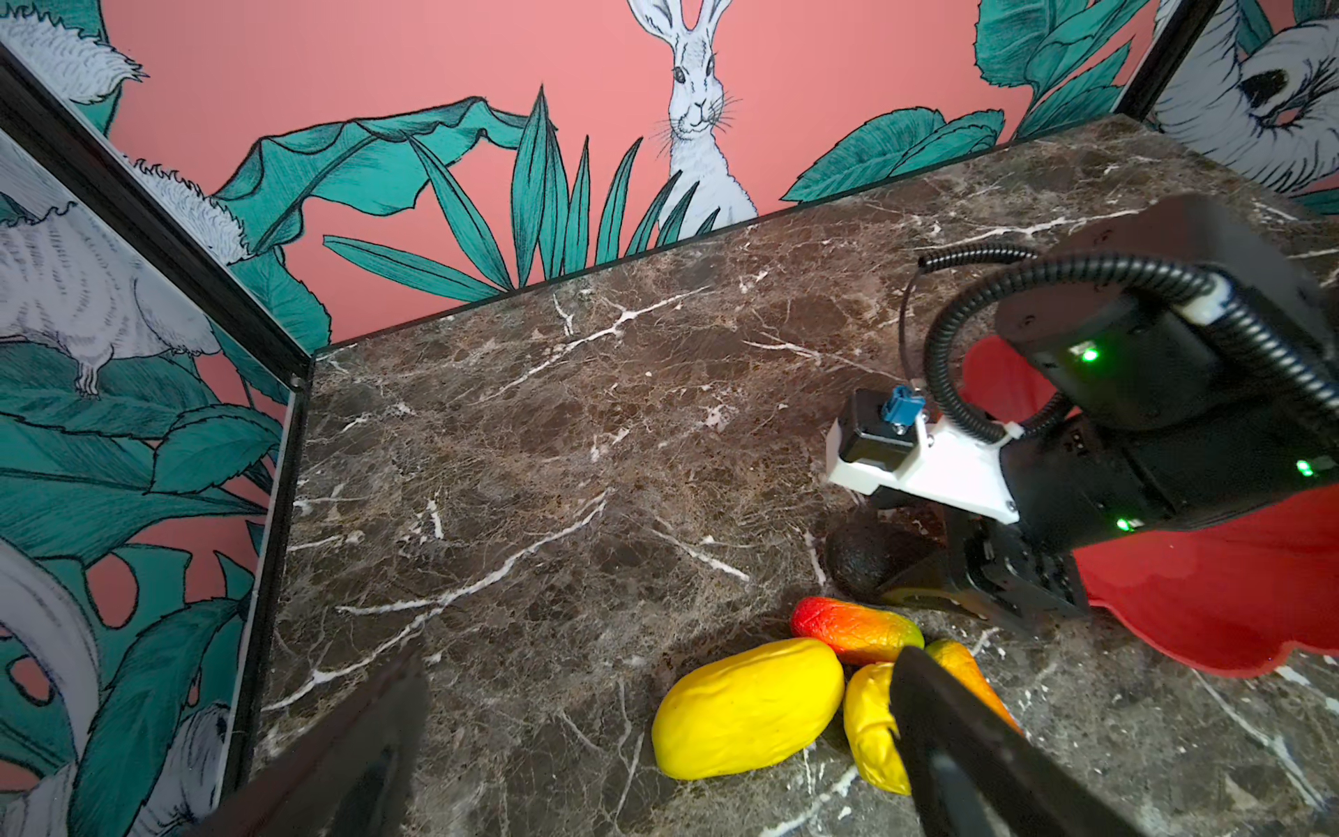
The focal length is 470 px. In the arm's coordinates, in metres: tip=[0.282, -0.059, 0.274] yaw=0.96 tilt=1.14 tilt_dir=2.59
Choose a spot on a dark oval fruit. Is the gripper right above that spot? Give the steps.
Dark oval fruit: at (859, 557)
Where the gripper would land: (699, 758)
Gap right in the picture ≈ 0.124 m
Gap up in the picture ≈ 0.114 m
Picture right, in the arm's axes = (cos(yaw), sin(yaw)) = (cos(0.96), sin(0.96)) = (0.574, 0.819)
Picture up, in the arm's axes = (-sin(yaw), cos(yaw)) = (-0.819, 0.574)
Move = gap right · picture right + gap up · picture up = 0.124 · (0.574, 0.819) + 0.114 · (-0.819, 0.574) = (-0.022, 0.167) m
New position = tip + move = (0.282, -0.059) + (-0.022, 0.167) = (0.260, 0.108) m
Distance to move = √((-0.022)² + 0.167²) = 0.168 m
Lined up (within 0.02 m)? 0.168 ≥ 0.02, so no
